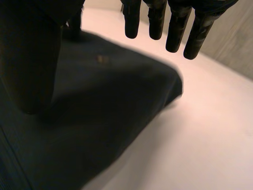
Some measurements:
Is it more than 1000 mm from the camera to pixel (242, 62)? True or false?
Answer: false
Looking at this photo, would you say pixel (211, 117) is nearer to the camera than pixel (111, 183)? True or false?
Answer: false
Does pixel (207, 52) fall at a range of less than 1000 mm from the camera? True or false?
Answer: true
Pixel (240, 87) vs pixel (226, 174): is the first one farther from the camera? True or false?
Answer: true
What depth would a depth sensor at the camera report for pixel (190, 70)? Report lengths in millimeters. A rough figure will do. Digits only.
Answer: 442
